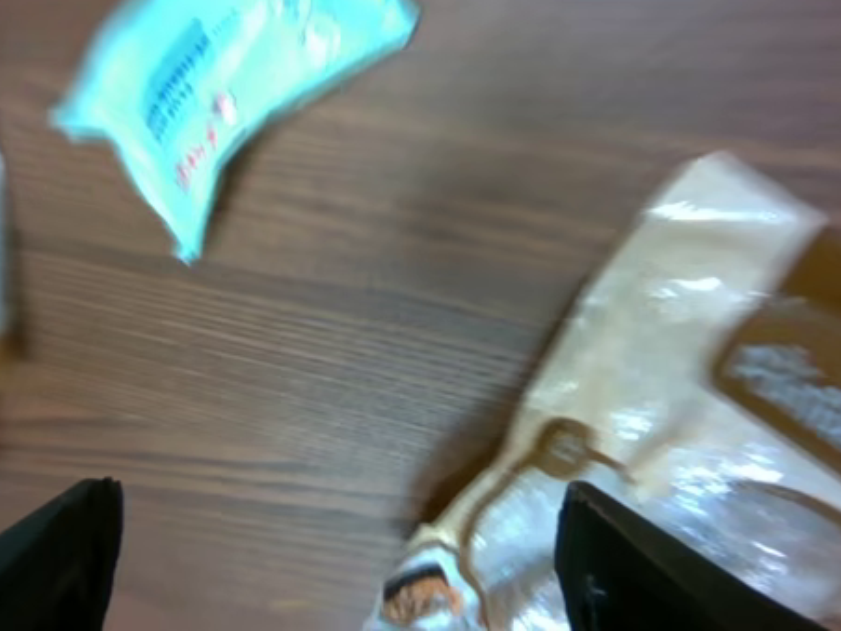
> The teal pack near (235, 36) would fall on which page of a book spread, right or left, if the image is printed as-is? Answer in JSON.
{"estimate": "left"}
> Trimming the picture strip by strip from its top, does the packet near (732, 389) survive longer than the teal pack near (235, 36)? Answer in JSON.
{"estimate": "yes"}
> Shifting my gaze from the teal pack near (235, 36) to the packet near (732, 389) in this shot, do my eyes move right or left? Answer in JSON.
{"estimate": "right"}
> Pushing it toward the image centre, which direction does the packet near (732, 389) go: left or right? Answer in JSON.
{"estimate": "left"}
